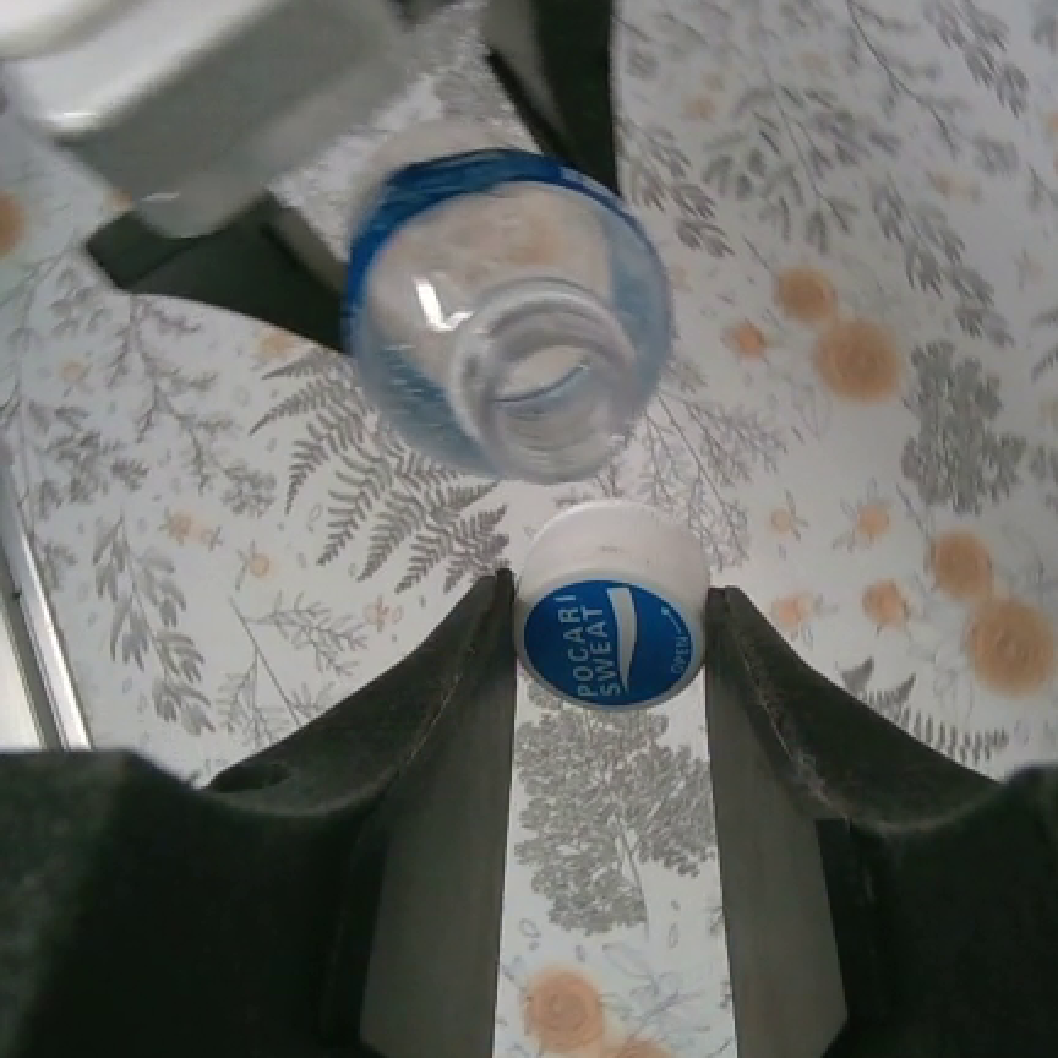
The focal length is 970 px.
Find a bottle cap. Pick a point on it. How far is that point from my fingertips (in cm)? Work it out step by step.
Where the fingertips would meet: at (615, 605), depth ≈ 14.9 cm
Bottle cap: at (613, 581), depth ≈ 13.1 cm
Forward = object depth - fingertip depth = 13.1 - 14.9 = -1.8 cm
Right of the fingertips ≈ 0.0 cm
Down from the fingertips ≈ -0.5 cm
Straight-line distance = sqrt(forward^2 + right^2 + down^2) = sqrt((-1.8)^2 + 0.0^2 + (-0.5)^2) = 1.9 cm
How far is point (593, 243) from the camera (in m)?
0.180
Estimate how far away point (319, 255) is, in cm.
21.4
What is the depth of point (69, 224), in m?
0.480
